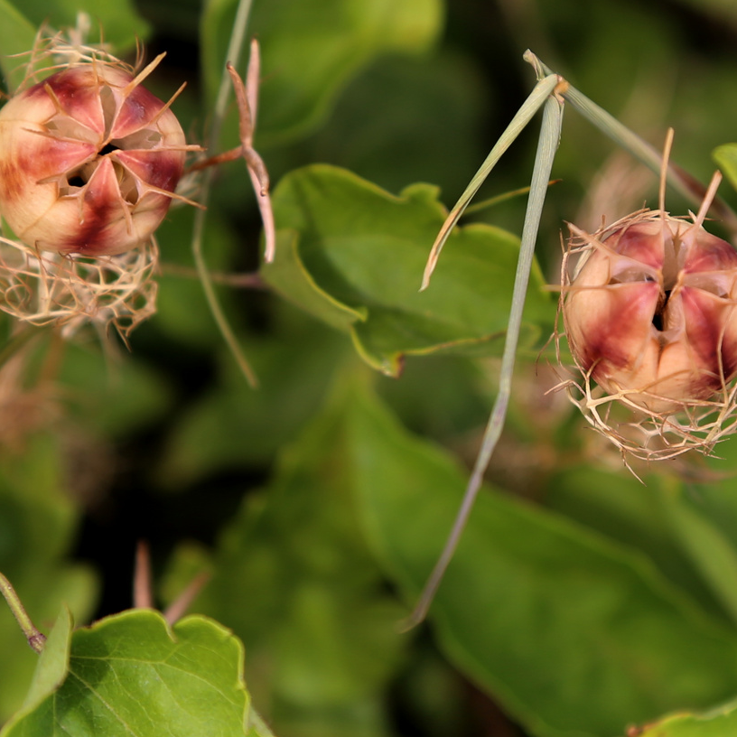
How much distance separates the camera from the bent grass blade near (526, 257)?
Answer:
~14.4 cm.
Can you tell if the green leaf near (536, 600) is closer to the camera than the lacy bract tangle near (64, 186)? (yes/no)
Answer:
No.
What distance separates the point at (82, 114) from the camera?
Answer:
~14.5 cm.
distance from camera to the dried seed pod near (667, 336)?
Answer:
~13.9 cm.
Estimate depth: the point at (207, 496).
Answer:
~26.4 cm.
